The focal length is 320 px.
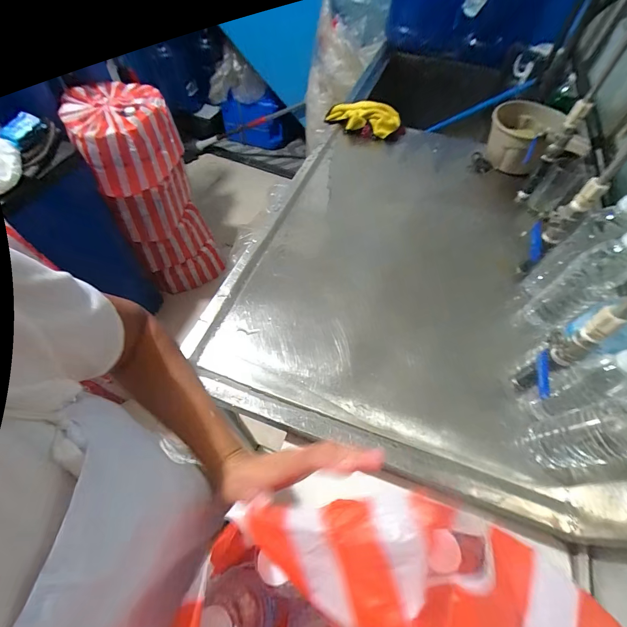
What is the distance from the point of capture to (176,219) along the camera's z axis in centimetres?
130.0

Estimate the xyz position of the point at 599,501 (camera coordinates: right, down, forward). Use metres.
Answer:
(0.367, 0.241, 0.415)

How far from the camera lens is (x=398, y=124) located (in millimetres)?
892

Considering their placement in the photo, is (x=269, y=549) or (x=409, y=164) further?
(x=409, y=164)

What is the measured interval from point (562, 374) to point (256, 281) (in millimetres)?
503

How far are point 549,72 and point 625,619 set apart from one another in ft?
3.917

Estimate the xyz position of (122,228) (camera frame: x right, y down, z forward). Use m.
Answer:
(-0.703, -0.312, 1.187)

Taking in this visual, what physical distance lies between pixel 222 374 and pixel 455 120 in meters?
1.145

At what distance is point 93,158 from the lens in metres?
0.963

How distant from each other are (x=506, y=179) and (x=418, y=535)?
0.870 metres

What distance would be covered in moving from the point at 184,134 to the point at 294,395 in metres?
1.956

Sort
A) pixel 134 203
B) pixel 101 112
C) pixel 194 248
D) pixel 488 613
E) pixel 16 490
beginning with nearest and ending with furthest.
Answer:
pixel 16 490, pixel 488 613, pixel 101 112, pixel 134 203, pixel 194 248

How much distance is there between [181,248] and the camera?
1.406m

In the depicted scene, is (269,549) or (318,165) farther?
(318,165)

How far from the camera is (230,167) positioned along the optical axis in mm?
1964

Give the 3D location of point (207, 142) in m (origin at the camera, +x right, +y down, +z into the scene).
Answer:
(-0.618, -1.002, 1.889)

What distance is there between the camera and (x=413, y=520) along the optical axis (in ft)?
0.700

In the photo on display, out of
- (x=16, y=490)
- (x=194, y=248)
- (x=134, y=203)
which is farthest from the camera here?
(x=194, y=248)

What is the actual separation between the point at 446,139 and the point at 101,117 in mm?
1077

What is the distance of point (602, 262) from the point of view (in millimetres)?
449

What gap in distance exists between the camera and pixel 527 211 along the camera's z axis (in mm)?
761

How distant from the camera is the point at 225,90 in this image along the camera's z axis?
1732 millimetres
